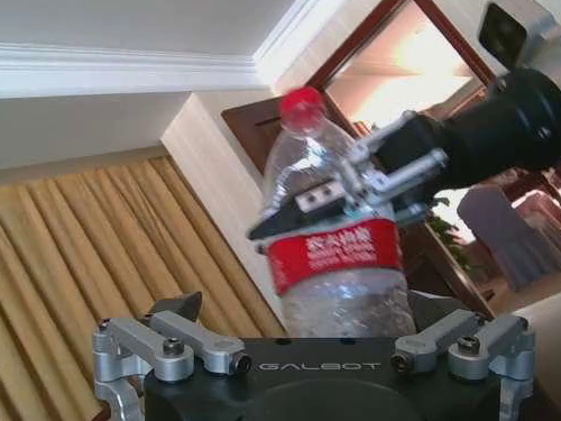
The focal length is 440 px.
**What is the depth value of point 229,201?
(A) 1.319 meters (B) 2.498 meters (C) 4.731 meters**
B

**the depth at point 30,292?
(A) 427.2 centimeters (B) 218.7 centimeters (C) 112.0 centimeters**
B

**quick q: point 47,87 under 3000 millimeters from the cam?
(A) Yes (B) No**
A

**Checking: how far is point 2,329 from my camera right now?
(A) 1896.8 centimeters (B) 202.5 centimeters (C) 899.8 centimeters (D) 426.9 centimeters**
B

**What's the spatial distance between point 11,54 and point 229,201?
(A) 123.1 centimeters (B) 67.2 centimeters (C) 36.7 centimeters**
A

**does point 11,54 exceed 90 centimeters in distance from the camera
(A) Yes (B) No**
A

